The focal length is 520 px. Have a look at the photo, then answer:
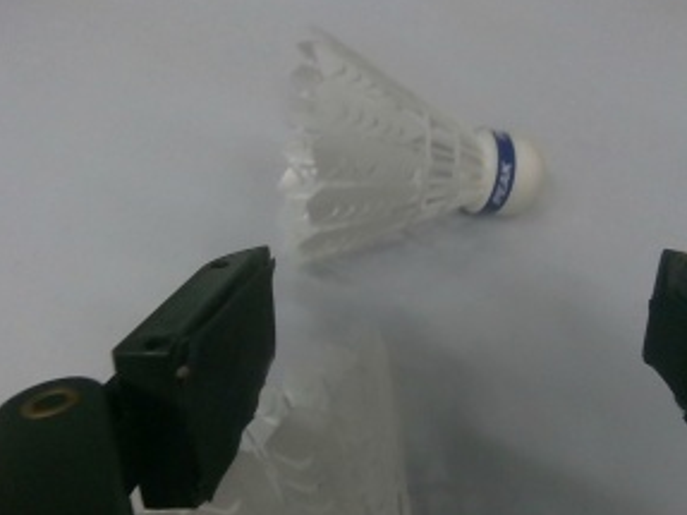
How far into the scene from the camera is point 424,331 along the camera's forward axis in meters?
0.152

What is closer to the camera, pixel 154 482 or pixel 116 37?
pixel 154 482

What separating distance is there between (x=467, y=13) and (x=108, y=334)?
0.597 feet

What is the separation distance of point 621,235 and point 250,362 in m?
0.134

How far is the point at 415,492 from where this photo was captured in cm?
13.3

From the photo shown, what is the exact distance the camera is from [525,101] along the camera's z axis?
0.192m

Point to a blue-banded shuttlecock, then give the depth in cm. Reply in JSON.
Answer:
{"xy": [405, 176], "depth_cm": 13.7}

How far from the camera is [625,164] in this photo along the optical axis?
17.7 centimetres

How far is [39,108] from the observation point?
7.68 inches

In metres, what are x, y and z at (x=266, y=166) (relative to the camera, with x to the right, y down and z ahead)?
(-0.025, -0.031, 0.181)

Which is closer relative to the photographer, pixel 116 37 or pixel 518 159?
pixel 518 159

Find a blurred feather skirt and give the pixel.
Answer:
(319,444)

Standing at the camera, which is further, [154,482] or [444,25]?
[444,25]

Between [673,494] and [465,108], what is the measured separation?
14.1 centimetres

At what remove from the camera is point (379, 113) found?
0.128 m

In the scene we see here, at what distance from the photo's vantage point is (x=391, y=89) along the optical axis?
13.3 centimetres

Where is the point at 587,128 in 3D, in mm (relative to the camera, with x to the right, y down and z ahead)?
(92, -49, 185)

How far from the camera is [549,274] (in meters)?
0.159

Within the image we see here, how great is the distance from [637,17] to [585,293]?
14.0cm
